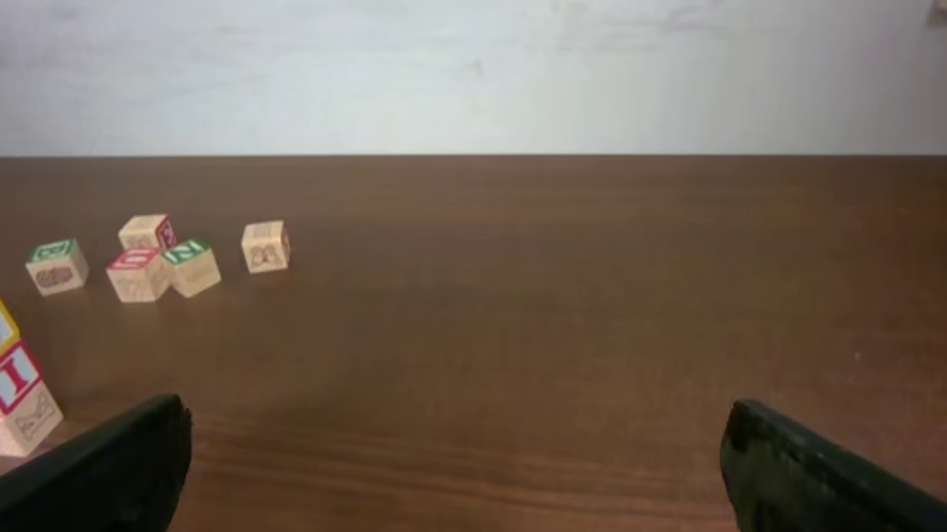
[request] Compared to the pale block at pixel (264,241), is the baseball-print block at pixel (57,271) more to the left or to the right in this photo?
[reply] left
[request] Is the width of the red-faced cube at pixel (138,272) small enough for fingers that open to 24mm?
[reply] No
[request] Relative to the pale block at pixel (264,241), how far left/right, up/down and forward/back is the red-faced cube at pixel (138,272), using the camera's directions? [mm]
[reply] 85 left, then 22 down, then 24 back
[request] With an aperture of 70mm, is the gripper too narrow for the pale block at pixel (264,241)?
[reply] No
